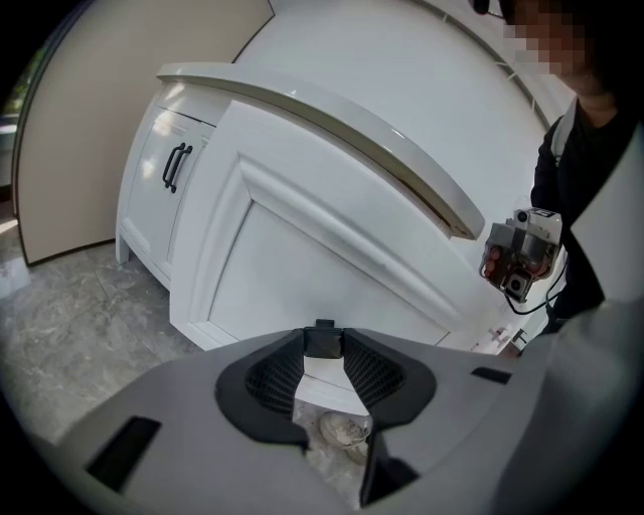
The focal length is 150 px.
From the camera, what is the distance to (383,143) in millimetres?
192

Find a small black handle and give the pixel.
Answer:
(323,340)

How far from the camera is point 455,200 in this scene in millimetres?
202

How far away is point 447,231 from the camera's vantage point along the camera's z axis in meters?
0.260

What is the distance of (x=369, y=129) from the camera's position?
7.34 inches

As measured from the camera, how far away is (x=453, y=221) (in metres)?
0.233

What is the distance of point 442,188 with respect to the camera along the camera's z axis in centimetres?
20.0
